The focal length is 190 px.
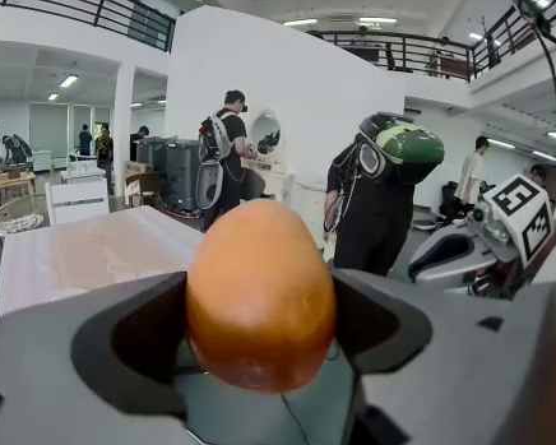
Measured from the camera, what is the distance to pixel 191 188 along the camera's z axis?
2.388m

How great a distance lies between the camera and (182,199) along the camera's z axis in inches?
96.45

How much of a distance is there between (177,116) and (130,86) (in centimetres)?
104.5

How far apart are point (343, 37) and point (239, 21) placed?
2.537 meters

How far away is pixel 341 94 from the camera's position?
2.020 meters

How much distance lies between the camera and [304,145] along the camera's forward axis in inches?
94.70

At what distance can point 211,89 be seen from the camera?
2.562 m

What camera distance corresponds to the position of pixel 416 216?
3.936 meters

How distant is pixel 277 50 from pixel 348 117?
4.668 feet

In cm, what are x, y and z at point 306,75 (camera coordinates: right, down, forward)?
(42.2, -189.6, 205.3)

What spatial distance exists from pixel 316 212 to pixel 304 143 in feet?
3.331

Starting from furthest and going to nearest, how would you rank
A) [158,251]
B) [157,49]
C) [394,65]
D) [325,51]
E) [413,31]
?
[413,31] → [394,65] → [157,49] → [325,51] → [158,251]

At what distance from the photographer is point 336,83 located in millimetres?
1983

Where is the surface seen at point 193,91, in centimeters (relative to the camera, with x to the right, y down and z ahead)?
(-149.6, -228.1, 267.3)

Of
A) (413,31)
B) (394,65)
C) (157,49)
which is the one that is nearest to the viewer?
(157,49)

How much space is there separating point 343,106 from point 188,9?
20.896ft

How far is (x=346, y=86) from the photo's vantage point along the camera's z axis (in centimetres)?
195.7

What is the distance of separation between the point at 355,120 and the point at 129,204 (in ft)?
10.789

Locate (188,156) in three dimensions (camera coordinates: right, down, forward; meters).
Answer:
(-1.159, -0.825, 2.201)

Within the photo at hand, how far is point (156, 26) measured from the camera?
217.7 centimetres

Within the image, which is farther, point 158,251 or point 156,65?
point 156,65

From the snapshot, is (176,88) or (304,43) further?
(176,88)

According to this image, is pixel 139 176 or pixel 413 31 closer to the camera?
pixel 139 176
